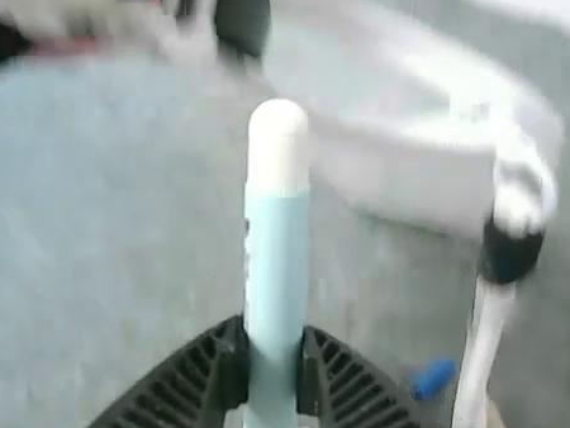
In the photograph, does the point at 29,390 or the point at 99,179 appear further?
the point at 99,179

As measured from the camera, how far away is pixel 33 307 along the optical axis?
0.381 metres

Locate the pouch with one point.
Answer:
(424, 124)

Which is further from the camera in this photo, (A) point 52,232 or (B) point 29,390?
(A) point 52,232

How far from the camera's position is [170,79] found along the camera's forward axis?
0.546 meters

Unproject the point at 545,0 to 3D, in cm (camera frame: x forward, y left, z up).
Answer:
(48.4, -22.0, 18.0)

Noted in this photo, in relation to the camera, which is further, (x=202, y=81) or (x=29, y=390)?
(x=202, y=81)

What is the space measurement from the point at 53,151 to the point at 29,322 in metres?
0.176

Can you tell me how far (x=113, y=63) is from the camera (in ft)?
1.907

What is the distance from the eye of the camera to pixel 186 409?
0.096 m

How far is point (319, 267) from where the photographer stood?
36.6cm

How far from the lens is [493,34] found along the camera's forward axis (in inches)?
20.51

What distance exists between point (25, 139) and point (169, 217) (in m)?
0.180

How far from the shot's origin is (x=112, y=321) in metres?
0.363

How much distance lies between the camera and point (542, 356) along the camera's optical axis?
0.977 feet

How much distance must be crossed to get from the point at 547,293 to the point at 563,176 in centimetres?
10.5

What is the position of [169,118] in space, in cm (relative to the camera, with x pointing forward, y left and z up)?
(50.4, 10.0, 8.3)

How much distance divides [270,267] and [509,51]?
465 mm
